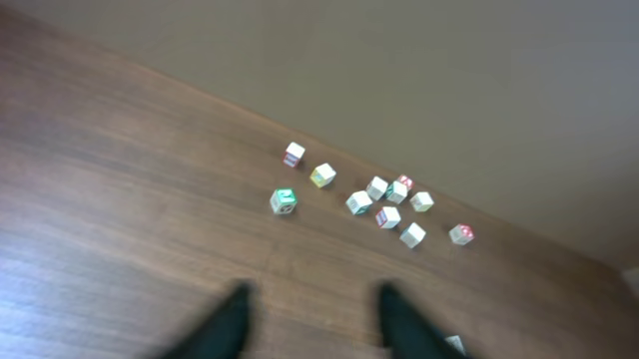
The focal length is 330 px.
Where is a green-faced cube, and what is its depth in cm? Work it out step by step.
Position in the image: (283, 198)
Edges: (271, 201), (296, 201)
Apparent size = 296 - 271 = 25 px
Real size ≈ 4.1 cm
Distance from the camera = focal length · real size / apparent size = 330 · 4.1 / 25 = 54.1 cm
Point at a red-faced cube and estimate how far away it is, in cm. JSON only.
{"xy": [294, 154], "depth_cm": 59.5}
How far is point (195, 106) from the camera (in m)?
0.613
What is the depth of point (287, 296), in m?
0.445
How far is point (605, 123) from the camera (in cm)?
58.7
